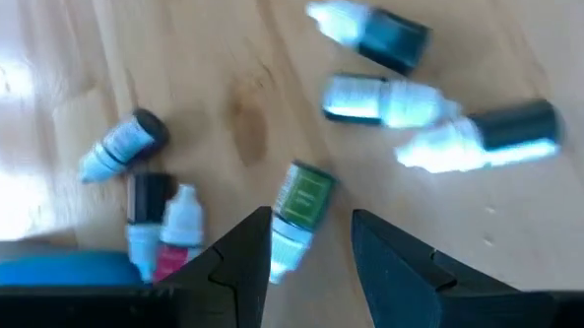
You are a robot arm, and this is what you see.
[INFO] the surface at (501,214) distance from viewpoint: 5in.
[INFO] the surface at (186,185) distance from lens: 6in.
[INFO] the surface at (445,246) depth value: 5in.
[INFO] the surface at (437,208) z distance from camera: 5in.
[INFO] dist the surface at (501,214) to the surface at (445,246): 1in.
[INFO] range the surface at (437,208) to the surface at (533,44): 3in.
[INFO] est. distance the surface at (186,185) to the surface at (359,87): 3in.
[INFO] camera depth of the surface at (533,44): 5in.
